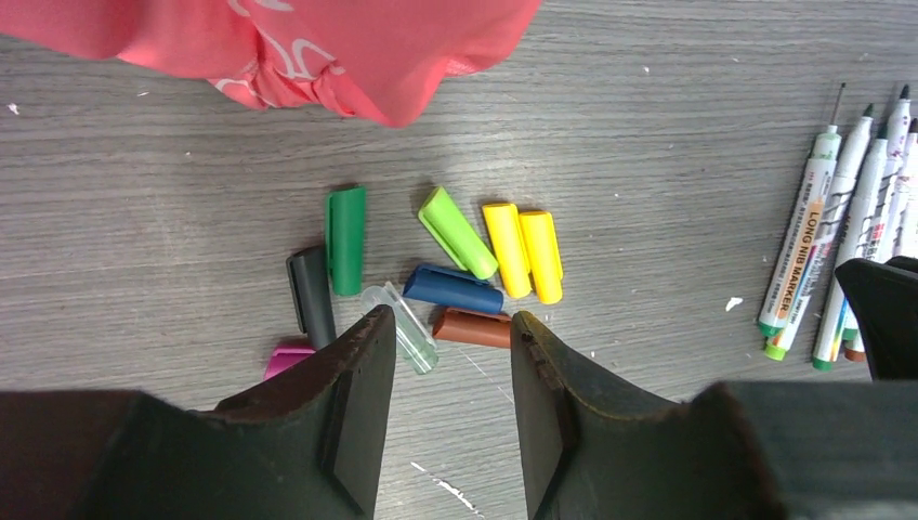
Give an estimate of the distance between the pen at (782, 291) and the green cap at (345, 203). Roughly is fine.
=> 22 cm
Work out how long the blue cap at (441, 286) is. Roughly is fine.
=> 4 cm
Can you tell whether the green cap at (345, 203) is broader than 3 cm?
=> no
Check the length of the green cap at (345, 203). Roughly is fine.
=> 4 cm
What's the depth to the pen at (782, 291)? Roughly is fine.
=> 24 cm
